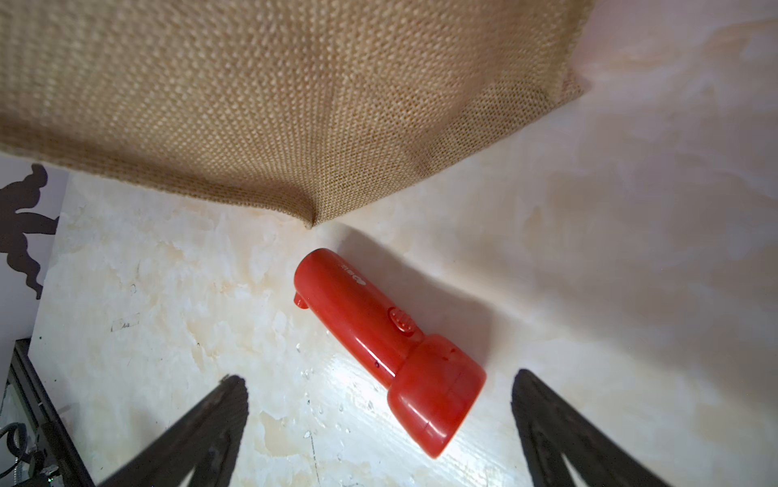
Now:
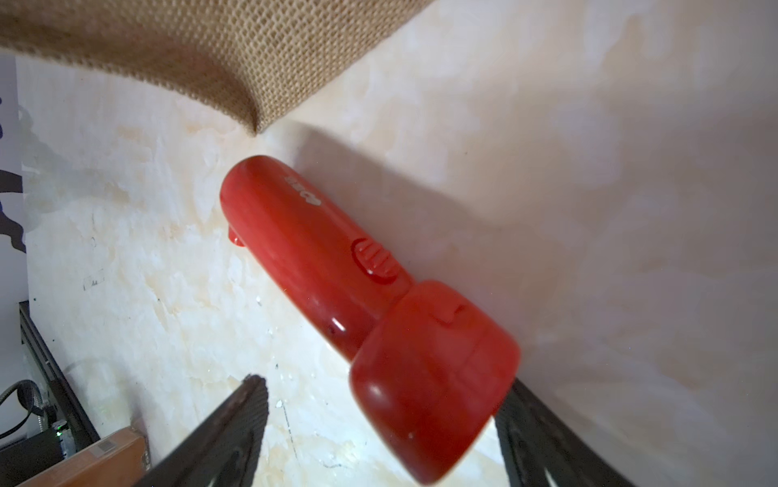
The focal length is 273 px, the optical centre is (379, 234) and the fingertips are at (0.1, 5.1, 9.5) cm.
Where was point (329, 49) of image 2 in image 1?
[374, 192]
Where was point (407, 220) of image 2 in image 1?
[418, 295]
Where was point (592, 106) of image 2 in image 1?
[521, 247]
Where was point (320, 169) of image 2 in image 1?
[357, 257]
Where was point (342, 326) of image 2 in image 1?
[382, 363]
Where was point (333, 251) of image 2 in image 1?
[375, 314]
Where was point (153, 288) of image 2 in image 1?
[194, 333]
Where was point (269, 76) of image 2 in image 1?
[333, 200]
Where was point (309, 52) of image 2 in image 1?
[362, 193]
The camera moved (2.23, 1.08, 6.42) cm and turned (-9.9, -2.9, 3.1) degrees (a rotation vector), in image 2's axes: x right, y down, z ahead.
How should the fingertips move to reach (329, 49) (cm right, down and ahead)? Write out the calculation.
Match in image 1: (374, 192)
Lens distortion: small, but non-square pixels can throw off triangulation
Depth by eye ~ 10.8 cm
Right of the camera ~ -2.0 cm
Down from the camera ~ -6.8 cm
Offset = (right, down, depth) - fingertips = (-2.0, -6.8, 10.8) - (0.1, 5.1, 9.5) = (-2.1, -11.9, 1.3) cm
Between the fingers? no
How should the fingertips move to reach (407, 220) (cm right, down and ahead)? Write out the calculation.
Match in image 1: (418, 295)
Lens distortion: small, but non-square pixels can throw off triangulation
Depth by eye ~ 10.8 cm
Right of the camera = (x - centre x) * depth / focal length = (407 - 379) * 10.8 / 273 = 1.1 cm
Down from the camera = (y - centre y) * depth / focal length = (220 - 234) * 10.8 / 273 = -0.6 cm
Offset = (right, down, depth) - fingertips = (1.1, -0.6, 10.8) - (0.1, 5.1, 9.5) = (1.0, -5.7, 1.3) cm
Between the fingers? no
